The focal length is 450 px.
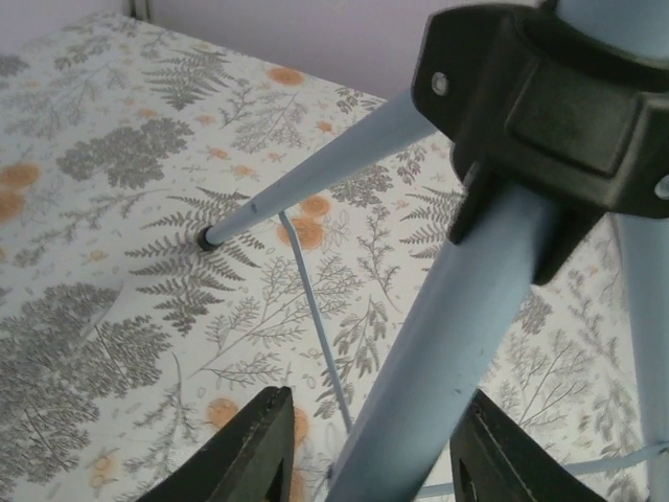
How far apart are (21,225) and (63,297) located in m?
0.083

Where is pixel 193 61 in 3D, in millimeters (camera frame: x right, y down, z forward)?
(-177, -241, 585)

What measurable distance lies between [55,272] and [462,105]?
1.100 feet

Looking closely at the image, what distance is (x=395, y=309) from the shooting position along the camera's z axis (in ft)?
1.199

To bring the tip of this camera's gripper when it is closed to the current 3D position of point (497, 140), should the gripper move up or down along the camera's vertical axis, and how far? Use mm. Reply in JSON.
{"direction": "up", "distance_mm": 50}

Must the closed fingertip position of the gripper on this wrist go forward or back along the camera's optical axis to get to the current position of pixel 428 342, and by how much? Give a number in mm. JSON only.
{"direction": "back", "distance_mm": 21}

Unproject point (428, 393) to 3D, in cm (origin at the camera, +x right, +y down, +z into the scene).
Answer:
(1.5, 2.3, 7.4)

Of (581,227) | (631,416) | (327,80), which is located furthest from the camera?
(327,80)

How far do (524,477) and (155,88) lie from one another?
1.841 ft

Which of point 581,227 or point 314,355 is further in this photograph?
point 314,355

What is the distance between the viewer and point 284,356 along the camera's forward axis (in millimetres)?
320

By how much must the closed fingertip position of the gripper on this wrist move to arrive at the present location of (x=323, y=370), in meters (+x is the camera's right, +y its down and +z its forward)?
(-0.016, 0.049, 0.222)

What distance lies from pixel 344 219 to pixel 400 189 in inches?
3.32

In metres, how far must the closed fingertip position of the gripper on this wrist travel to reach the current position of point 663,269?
0.085

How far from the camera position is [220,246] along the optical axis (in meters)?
0.375

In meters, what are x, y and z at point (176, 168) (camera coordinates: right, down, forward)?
(-0.148, -0.077, 0.436)

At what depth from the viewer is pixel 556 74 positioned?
63 millimetres

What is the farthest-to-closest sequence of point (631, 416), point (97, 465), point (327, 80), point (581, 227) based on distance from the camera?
1. point (327, 80)
2. point (631, 416)
3. point (97, 465)
4. point (581, 227)

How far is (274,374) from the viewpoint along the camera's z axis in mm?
309

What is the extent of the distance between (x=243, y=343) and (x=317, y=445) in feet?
0.285

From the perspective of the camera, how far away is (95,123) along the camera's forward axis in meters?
0.462

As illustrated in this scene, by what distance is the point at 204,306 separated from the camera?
1.105 ft

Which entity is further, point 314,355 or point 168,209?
point 168,209

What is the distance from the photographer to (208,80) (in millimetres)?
559

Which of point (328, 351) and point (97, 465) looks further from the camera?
point (328, 351)

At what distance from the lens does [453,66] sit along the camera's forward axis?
0.091 metres

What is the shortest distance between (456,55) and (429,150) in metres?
0.469
